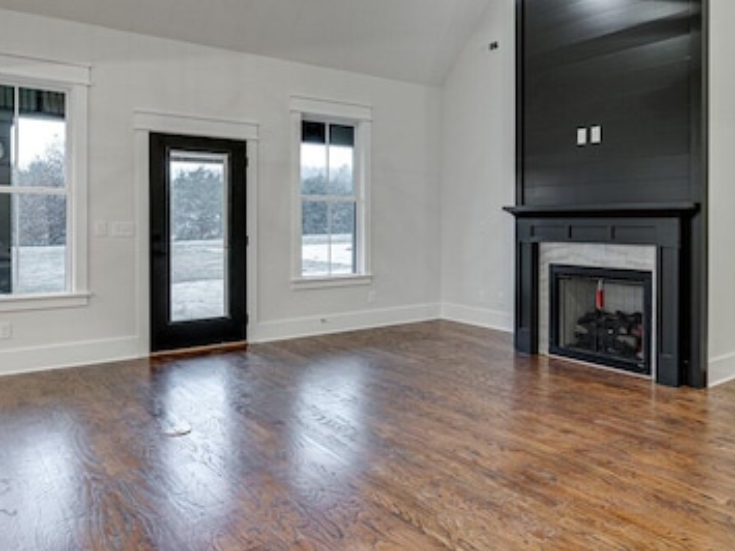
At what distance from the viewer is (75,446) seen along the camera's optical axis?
12.7 ft

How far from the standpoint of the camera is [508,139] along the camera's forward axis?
6885mm

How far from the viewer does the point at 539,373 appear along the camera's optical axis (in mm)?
5084

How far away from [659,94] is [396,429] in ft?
10.0

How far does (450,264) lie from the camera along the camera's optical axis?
25.8ft

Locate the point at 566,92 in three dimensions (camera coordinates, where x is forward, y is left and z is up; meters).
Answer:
(5.20, -1.71, 1.57)

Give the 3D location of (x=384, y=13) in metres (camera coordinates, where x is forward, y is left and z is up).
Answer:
(6.74, -0.19, 2.82)

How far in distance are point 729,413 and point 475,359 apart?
2.26 meters

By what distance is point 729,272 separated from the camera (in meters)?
4.54

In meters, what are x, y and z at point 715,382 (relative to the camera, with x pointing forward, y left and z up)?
(4.46, -2.56, -0.79)

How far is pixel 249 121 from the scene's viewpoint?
6.66m

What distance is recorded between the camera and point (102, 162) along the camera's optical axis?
5.99 metres

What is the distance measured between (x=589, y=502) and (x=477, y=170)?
16.7 feet

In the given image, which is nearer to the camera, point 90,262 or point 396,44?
point 90,262

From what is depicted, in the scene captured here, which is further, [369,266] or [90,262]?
[369,266]

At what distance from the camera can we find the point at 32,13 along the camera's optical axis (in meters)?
5.63

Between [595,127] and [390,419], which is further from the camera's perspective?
[595,127]

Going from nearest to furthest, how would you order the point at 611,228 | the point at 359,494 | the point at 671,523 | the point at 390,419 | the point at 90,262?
the point at 671,523 → the point at 359,494 → the point at 390,419 → the point at 611,228 → the point at 90,262

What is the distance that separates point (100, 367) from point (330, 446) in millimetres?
3001

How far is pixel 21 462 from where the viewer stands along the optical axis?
3.66m

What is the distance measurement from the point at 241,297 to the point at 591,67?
4.00 m

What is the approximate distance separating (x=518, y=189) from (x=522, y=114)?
69 centimetres

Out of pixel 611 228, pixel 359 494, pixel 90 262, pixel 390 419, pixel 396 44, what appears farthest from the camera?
pixel 396 44
